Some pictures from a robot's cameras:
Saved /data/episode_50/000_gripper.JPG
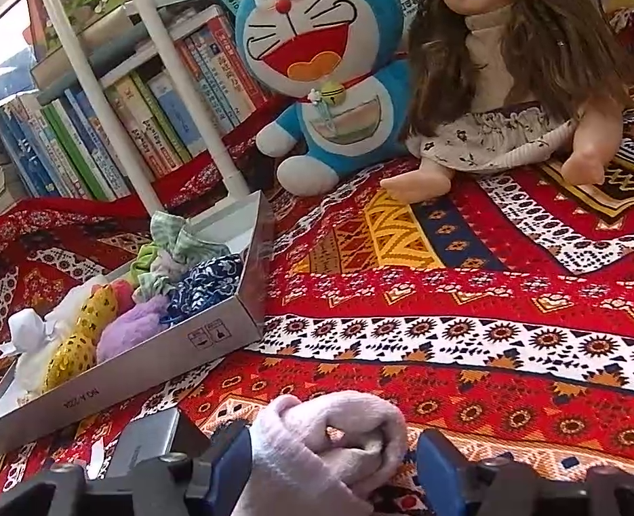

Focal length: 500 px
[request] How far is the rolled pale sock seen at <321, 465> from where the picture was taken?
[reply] about 6.2in
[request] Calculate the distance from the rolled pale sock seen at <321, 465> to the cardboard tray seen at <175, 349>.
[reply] about 7.5in
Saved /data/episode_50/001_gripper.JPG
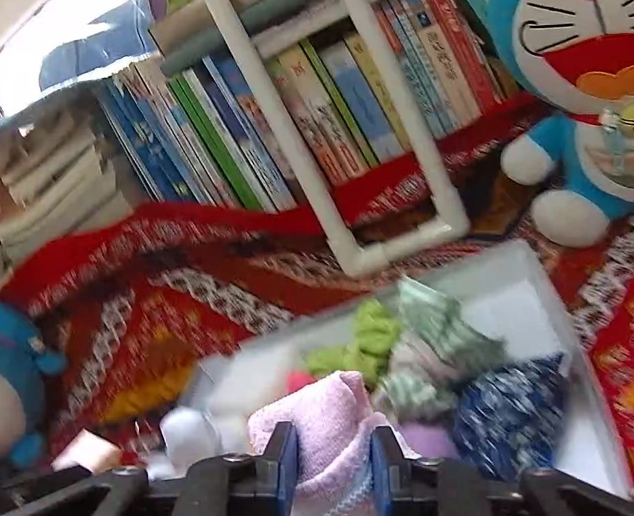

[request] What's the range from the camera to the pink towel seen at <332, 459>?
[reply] about 5.1in
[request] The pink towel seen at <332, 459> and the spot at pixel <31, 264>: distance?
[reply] about 19.6in
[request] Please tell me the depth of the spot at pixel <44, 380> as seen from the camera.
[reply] about 22.3in
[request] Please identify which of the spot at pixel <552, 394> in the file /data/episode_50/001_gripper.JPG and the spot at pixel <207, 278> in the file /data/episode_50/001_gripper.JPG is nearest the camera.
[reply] the spot at pixel <552, 394> in the file /data/episode_50/001_gripper.JPG
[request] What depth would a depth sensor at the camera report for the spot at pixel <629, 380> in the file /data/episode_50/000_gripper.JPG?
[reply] about 6.6in
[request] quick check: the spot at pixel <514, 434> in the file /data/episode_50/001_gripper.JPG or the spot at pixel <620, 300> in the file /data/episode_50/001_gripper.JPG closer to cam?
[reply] the spot at pixel <514, 434> in the file /data/episode_50/001_gripper.JPG
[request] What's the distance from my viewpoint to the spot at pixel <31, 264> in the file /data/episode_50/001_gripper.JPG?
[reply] about 19.8in
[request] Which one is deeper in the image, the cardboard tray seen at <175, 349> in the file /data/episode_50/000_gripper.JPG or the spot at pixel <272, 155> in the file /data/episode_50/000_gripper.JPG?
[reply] the spot at pixel <272, 155> in the file /data/episode_50/000_gripper.JPG
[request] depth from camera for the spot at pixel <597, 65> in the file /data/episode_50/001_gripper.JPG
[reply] about 11.1in
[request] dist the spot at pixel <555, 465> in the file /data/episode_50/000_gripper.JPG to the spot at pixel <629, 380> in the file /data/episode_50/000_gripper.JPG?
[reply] about 1.9in
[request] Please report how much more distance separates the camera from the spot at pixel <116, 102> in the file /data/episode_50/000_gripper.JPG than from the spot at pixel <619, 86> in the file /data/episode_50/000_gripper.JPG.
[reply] about 13.3in
